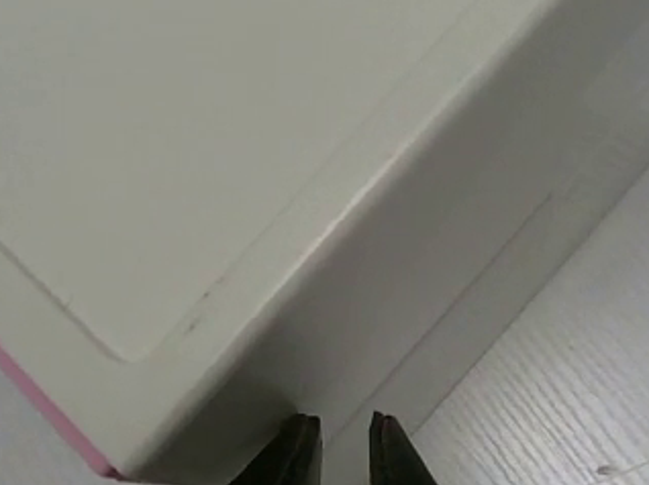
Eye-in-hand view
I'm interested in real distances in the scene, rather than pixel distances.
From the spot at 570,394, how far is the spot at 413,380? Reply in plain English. Roughly 7.6 centimetres in a straight line.
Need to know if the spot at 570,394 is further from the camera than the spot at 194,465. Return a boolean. True
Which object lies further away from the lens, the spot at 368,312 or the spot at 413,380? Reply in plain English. The more distant is the spot at 413,380.
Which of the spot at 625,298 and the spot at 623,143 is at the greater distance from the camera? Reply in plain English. The farther one is the spot at 625,298.
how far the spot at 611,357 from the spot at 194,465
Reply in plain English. 17.2 centimetres or so.
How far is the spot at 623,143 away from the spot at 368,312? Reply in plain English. Around 11.2 centimetres.
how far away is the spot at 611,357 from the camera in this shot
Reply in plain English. 25.1 centimetres from the camera.
